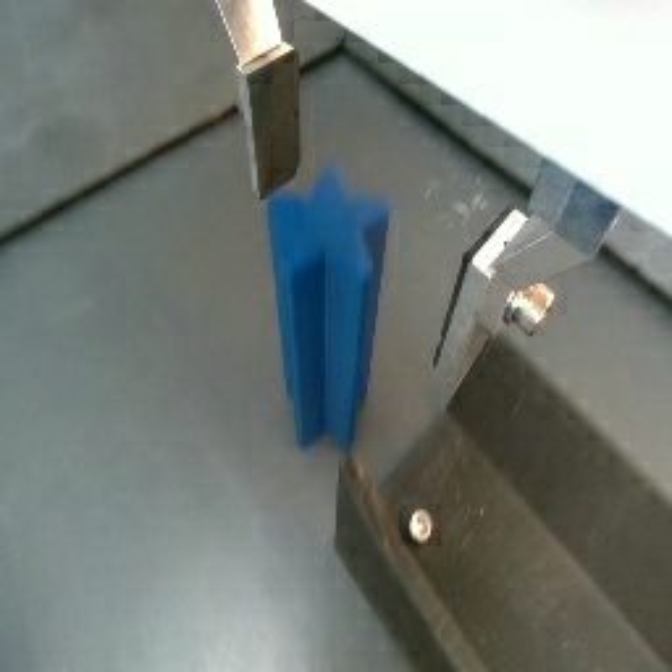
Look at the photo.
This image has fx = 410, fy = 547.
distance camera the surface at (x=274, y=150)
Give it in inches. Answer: 5.4
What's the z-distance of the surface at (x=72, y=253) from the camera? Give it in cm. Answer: 26.9
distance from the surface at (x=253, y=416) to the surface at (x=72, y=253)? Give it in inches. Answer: 6.2
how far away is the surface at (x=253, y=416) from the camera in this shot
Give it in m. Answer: 0.218
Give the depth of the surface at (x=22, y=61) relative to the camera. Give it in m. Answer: 0.263
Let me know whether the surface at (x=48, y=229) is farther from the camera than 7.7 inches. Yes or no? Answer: Yes.
